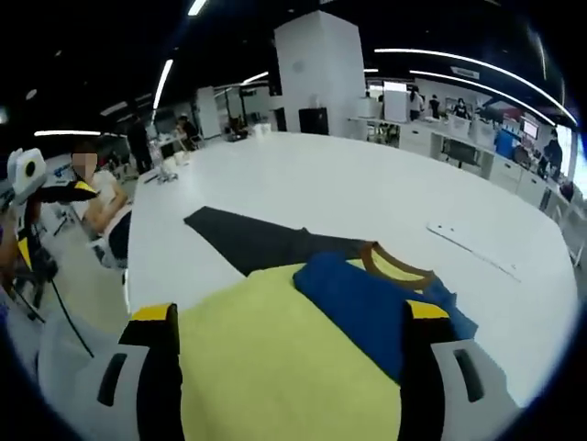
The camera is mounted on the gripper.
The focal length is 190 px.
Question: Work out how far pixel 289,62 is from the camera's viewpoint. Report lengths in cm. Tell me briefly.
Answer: Looks like 233.5 cm.

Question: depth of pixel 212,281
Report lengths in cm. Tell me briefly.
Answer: About 30.6 cm.

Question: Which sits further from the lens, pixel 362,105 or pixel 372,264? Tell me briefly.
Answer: Pixel 362,105, by depth.

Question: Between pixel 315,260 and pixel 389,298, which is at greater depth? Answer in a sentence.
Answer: Pixel 315,260, it's more distant.

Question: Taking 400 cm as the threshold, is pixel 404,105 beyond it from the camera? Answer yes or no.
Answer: no

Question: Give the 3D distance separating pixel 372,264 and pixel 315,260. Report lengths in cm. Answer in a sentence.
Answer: That's roughly 9.6 cm.

